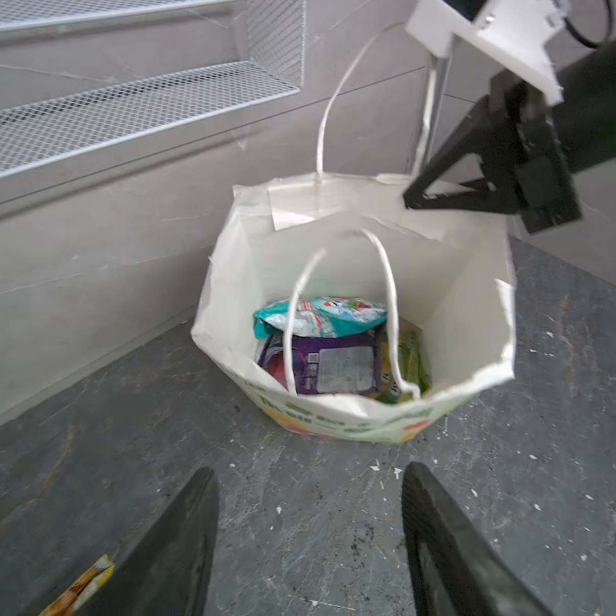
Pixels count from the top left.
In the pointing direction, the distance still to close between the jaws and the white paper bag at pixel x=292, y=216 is 23.1 centimeters.
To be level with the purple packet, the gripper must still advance 25.5 centimeters.
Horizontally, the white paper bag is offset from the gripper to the left.
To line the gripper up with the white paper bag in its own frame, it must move 0.8 centimeters up.
